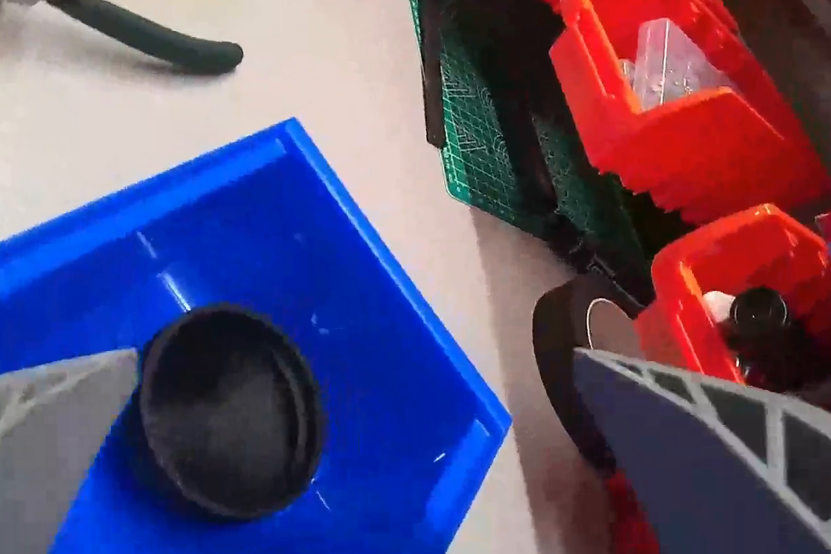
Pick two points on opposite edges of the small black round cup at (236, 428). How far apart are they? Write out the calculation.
Actual span: about 5.6 cm
Endpoints: (190, 312), (271, 513)
Span in pixels = sqrt((271 - 190)^2 + (513 - 312)^2) = 217 px
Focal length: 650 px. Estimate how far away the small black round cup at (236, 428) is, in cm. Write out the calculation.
Distance from the camera = focal length * actual span / span in pixels = 650 * 5.6 / 217 = 16.8 cm
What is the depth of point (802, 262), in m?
0.244
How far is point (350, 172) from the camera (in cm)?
31.7
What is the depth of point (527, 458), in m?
0.294
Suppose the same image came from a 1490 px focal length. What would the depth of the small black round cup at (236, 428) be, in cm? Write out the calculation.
Distance from the camera = focal length * actual span / span in pixels = 1490 * 5.6 / 217 = 38.5 cm
